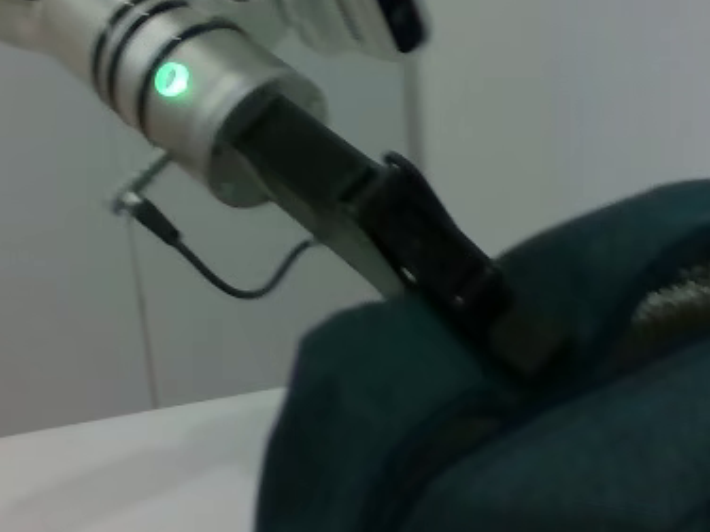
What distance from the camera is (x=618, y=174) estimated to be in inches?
31.79

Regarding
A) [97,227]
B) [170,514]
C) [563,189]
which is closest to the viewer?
[170,514]

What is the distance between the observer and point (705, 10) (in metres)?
0.680

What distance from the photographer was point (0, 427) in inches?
59.39

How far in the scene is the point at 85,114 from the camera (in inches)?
53.91

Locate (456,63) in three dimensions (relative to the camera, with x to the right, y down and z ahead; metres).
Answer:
(0.092, -0.185, 1.041)

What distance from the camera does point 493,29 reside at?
0.957 metres

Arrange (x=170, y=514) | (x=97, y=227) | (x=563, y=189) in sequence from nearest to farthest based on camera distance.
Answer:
(x=170, y=514) → (x=563, y=189) → (x=97, y=227)

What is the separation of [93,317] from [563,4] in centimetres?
84.2

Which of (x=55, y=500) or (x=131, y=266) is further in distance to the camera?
(x=131, y=266)

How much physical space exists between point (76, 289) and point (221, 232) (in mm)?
210

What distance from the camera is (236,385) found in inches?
59.49

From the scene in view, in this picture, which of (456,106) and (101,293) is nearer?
(456,106)

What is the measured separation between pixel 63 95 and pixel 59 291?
25.7cm

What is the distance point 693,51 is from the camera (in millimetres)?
698

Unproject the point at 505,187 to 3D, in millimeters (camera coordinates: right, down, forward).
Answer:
(130, -68, 991)

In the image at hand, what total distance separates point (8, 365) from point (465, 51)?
0.786 meters

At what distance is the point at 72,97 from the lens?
53.59 inches

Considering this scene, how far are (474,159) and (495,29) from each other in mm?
134

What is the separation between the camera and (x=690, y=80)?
2.323 ft

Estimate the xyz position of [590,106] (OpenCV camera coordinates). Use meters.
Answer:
(0.168, -0.115, 0.826)

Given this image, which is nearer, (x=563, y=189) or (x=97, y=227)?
(x=563, y=189)

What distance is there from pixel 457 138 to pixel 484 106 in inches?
2.78
